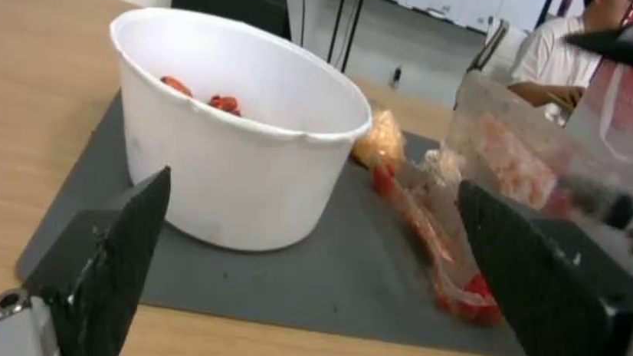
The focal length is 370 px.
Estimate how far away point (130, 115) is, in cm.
28.5
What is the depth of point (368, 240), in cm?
37.5
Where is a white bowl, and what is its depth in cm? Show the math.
Position in the image: (254, 176)
Edge pixels: (121, 79), (334, 185)
Apparent size = √((334 - 121)² + (185 - 79)²) = 238 px
Actual size ≈ 17.8 cm
Distance = focal length × actual size / apparent size = 370 × 17.8 / 238 = 27.7 cm
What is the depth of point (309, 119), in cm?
41.0
